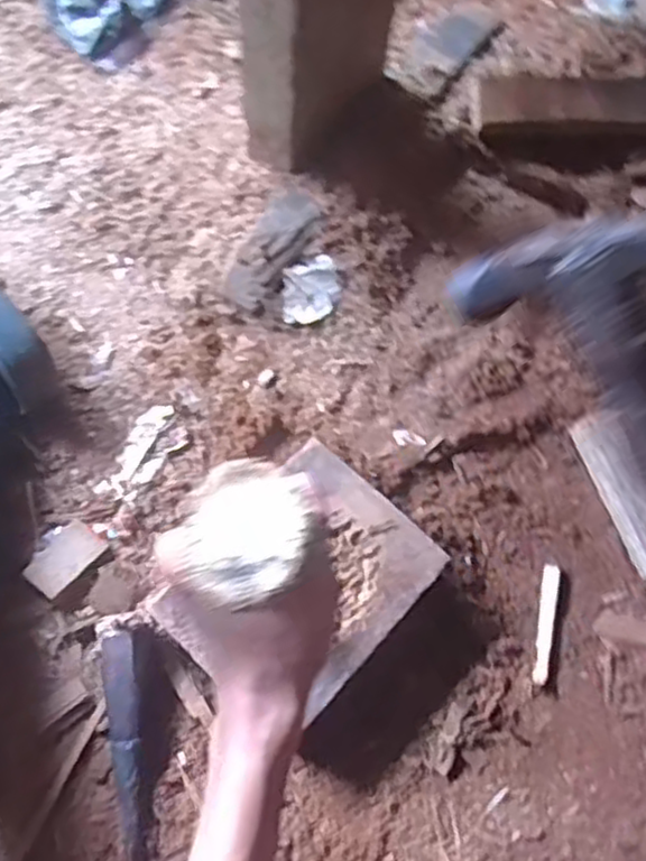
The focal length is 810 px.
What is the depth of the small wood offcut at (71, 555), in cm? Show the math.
Endpoints: (31, 585), (91, 527)
Real size ≈ 6.5 cm
Size in pixels = √((91 − 31)² + (585 − 527)²) = 83 px
Distance from the camera = focal length × real size ÷ size in pixels = 810 × 6.5 ÷ 83 = 63.4 cm
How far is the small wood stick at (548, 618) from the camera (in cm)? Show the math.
Endpoints: (553, 564), (537, 687)
Real size ≈ 9.6 cm
Size in pixels = √((553 − 537)² + (687 − 564)²) = 124 px
Distance from the camera = focal length × real size ÷ size in pixels = 810 × 9.6 ÷ 124 = 62.7 cm
